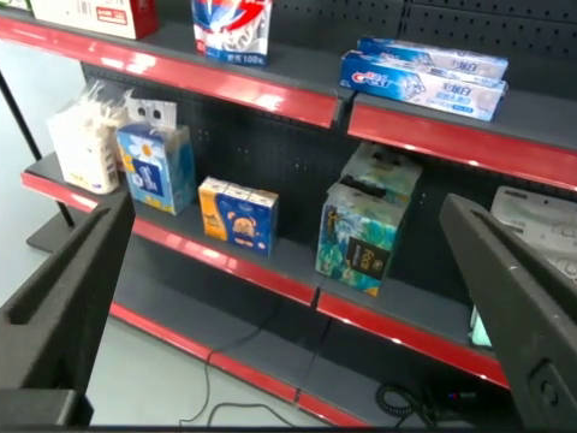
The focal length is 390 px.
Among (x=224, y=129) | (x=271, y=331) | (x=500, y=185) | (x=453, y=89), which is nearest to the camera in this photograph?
(x=453, y=89)

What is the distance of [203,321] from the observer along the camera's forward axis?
1.072 meters

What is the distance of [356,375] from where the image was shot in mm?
1006

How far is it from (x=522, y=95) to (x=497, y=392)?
2.493 feet

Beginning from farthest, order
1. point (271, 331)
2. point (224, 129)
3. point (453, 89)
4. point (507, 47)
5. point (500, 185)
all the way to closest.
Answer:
1. point (271, 331)
2. point (224, 129)
3. point (500, 185)
4. point (507, 47)
5. point (453, 89)

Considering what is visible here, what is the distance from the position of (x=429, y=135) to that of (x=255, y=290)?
783mm

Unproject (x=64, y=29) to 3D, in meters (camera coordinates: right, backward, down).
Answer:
(-0.377, -0.644, -0.315)

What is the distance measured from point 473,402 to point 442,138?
2.524 ft

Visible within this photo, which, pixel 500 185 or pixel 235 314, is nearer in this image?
pixel 500 185

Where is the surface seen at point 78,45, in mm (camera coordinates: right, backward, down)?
(-346, -633, -283)

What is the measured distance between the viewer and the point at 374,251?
697mm

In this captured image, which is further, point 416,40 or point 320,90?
point 416,40

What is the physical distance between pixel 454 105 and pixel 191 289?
0.881m

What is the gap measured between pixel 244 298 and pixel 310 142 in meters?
0.513

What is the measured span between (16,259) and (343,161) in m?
1.169

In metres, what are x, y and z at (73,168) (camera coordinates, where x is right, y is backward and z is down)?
(-0.502, -0.896, -0.112)

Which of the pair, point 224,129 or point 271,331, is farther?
point 271,331

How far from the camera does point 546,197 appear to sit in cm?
75.8

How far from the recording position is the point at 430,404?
0.963m

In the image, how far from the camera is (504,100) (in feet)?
1.778

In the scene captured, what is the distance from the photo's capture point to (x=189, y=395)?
3.356 ft

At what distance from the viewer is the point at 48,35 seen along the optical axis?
2.134ft

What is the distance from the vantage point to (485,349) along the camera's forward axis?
701 mm
